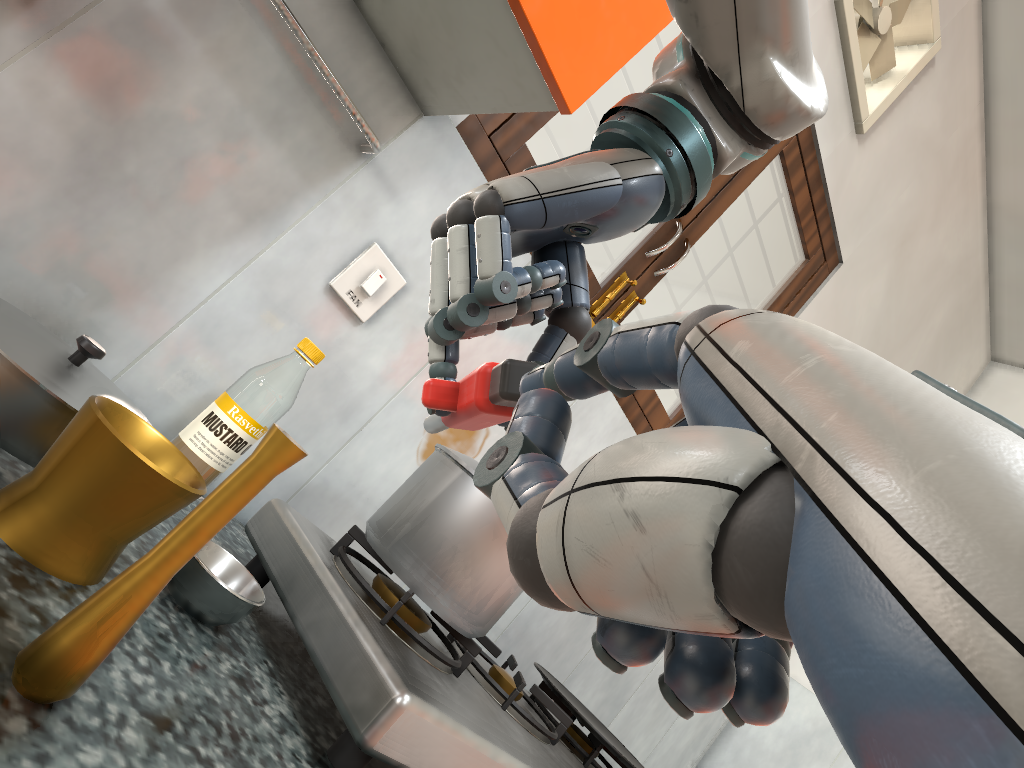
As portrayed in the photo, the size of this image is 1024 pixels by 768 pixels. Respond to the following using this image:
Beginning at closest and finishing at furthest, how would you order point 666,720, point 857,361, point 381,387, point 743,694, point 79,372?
point 857,361 → point 743,694 → point 79,372 → point 381,387 → point 666,720

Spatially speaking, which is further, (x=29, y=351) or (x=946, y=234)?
(x=946, y=234)

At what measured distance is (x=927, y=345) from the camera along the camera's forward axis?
2.067 meters

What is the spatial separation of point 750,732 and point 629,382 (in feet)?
7.452

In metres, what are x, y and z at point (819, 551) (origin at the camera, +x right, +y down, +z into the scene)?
(0.033, 0.018, 0.068)

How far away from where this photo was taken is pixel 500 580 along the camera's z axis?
0.662 metres

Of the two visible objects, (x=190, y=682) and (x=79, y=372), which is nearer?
(x=190, y=682)

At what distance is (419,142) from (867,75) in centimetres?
127.8

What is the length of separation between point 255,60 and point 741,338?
2.643 feet

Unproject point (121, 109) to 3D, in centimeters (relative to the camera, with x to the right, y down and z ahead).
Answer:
(-41.7, -29.3, 68.3)

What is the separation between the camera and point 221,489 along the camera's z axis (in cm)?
33.9

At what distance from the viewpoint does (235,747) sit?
1.367 feet

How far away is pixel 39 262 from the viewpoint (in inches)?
26.86

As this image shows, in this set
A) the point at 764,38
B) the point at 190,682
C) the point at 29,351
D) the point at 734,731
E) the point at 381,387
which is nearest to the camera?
the point at 764,38

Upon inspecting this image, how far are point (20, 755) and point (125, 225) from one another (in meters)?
0.597

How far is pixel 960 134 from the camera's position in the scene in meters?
1.766

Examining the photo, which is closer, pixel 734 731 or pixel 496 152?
pixel 496 152

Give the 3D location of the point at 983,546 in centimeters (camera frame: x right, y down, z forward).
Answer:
(4.1, 1.4, 5.6)

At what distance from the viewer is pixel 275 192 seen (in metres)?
0.796

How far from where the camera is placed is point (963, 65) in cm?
166.3

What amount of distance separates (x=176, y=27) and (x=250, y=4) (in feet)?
0.282

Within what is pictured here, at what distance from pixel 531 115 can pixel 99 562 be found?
0.832 meters

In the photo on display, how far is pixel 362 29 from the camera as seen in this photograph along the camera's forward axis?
79.6 cm
